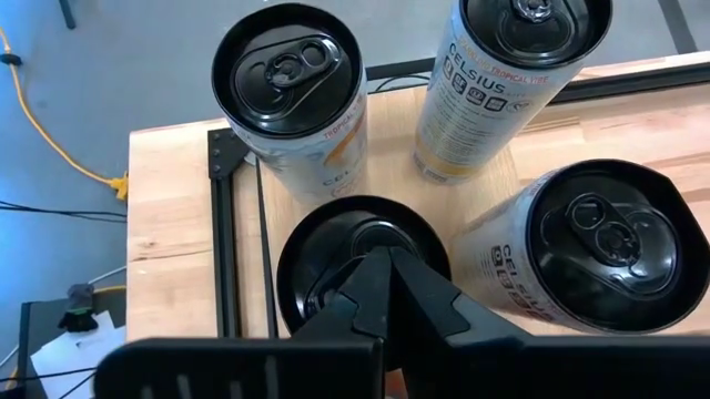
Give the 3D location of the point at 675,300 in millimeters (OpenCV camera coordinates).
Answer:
(95, 29, 106)

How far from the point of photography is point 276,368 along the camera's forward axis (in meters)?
0.035

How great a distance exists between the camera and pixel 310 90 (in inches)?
5.01

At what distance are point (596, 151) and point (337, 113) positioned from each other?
420mm

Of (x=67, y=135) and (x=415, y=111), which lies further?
(x=67, y=135)

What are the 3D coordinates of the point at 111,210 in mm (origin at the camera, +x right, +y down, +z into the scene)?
(-938, 28, 1357)

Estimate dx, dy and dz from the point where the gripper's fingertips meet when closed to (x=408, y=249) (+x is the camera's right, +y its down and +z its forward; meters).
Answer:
(0.007, -0.004, 0.007)

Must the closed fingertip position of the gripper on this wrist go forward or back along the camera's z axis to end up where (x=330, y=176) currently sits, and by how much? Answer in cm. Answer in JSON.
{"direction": "forward", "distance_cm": 6.0}

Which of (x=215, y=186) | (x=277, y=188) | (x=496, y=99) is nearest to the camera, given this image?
(x=496, y=99)

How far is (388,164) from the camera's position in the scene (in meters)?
0.280

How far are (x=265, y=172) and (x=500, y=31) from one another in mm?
205

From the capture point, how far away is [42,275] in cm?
130.5

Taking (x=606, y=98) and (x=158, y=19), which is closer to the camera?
(x=606, y=98)

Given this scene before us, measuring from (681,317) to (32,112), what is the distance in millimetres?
2024

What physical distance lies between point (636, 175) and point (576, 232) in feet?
0.094

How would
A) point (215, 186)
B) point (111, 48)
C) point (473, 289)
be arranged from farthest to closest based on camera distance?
point (111, 48), point (215, 186), point (473, 289)

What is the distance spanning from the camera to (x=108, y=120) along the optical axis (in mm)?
1443

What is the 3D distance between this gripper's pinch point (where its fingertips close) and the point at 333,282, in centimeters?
1.9

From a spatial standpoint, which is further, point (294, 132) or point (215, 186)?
point (215, 186)

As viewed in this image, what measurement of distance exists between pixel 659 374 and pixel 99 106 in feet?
6.038

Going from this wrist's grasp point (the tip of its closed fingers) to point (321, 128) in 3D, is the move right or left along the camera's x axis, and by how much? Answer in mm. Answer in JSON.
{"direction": "left", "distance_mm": 23}

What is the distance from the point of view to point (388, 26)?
1.466 metres

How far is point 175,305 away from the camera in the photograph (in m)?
0.409

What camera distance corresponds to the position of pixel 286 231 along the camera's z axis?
27.5 cm

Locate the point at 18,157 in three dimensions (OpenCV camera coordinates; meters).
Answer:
(-1.362, -0.180, 1.427)

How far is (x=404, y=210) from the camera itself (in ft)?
0.392

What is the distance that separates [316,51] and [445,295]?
100 mm
